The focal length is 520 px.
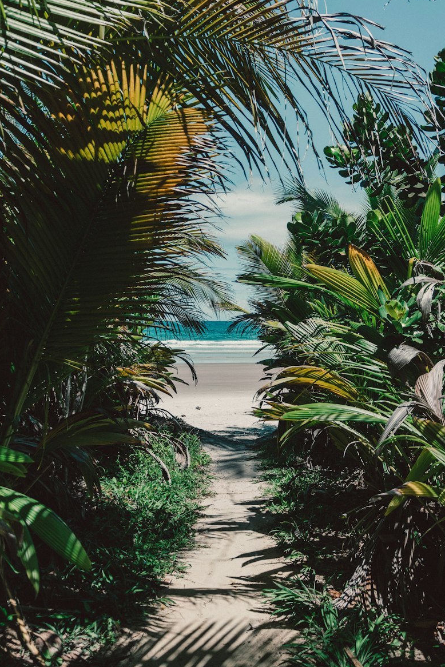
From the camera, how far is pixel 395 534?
231 centimetres

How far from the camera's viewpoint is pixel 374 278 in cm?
220

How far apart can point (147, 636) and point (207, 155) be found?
205 cm

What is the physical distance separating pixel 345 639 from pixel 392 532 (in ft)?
1.58

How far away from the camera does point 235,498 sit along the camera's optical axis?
433 centimetres

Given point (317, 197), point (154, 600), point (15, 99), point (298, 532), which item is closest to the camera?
point (15, 99)

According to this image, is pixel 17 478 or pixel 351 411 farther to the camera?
pixel 17 478

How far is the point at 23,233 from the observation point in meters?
1.79

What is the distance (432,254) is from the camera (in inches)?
90.8

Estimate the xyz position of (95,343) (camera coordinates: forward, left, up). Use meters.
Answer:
(2.00, 0.48, -0.04)

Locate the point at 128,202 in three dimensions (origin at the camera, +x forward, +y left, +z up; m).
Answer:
(1.92, 0.35, 0.48)

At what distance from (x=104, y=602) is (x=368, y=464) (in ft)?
4.72

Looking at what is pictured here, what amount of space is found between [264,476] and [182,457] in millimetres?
842

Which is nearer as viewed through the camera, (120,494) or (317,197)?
(120,494)

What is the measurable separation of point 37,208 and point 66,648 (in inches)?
66.6

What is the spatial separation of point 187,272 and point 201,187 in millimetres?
505

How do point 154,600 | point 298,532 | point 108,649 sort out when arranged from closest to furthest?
point 108,649, point 154,600, point 298,532

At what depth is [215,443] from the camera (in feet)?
22.5

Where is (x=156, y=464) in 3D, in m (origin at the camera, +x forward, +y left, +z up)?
(4.83, 0.61, -1.21)

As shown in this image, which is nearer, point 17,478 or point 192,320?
point 17,478

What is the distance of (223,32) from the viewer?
179 cm

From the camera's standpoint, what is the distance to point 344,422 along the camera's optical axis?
2.43m

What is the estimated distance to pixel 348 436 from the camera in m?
2.77
